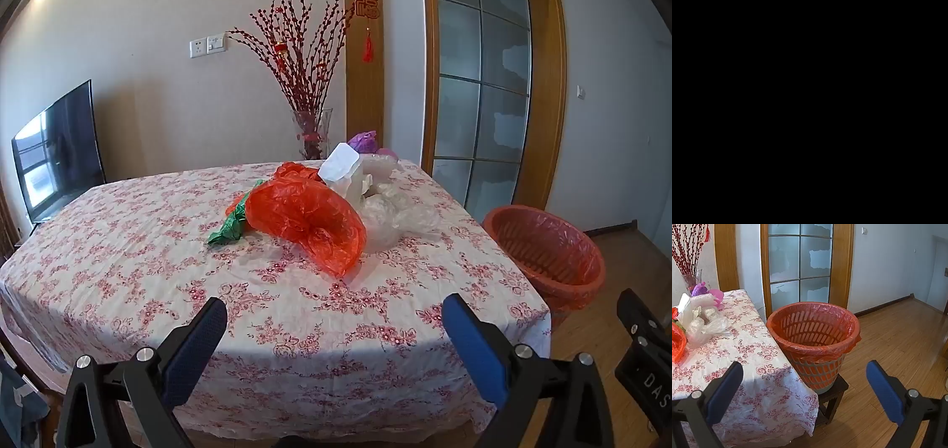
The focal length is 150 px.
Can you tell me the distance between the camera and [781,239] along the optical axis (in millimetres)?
1269

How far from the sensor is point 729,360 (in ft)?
0.917

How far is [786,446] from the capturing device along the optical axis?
2.350ft

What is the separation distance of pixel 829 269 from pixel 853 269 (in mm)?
335

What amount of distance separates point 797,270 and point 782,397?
1.527 meters

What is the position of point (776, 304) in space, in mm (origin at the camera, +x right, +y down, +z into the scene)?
(-384, -362, 1648)

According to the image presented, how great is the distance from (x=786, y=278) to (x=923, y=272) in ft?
13.103

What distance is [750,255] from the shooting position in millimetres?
958

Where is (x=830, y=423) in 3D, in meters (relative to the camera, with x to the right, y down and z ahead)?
(0.137, 0.592, 0.862)

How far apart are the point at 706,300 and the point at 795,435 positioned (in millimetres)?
618

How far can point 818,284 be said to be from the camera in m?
1.821

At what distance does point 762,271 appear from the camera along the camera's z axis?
107.3 cm

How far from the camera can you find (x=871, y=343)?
5.250 ft

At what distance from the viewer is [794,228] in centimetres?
125.9

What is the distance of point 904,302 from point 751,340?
354.2 centimetres

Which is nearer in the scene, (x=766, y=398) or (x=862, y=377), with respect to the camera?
(x=766, y=398)

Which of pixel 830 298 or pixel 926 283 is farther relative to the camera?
pixel 926 283

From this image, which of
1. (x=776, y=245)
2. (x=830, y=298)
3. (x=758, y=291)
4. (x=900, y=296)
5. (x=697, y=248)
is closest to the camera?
(x=697, y=248)

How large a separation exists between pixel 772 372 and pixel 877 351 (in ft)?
4.779

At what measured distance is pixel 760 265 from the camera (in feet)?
3.430

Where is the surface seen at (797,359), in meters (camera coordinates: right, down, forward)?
(-0.033, 0.060, 0.375)

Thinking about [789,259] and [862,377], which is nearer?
[862,377]

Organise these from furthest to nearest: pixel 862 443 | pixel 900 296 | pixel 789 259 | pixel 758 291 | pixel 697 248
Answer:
pixel 900 296 → pixel 789 259 → pixel 758 291 → pixel 862 443 → pixel 697 248
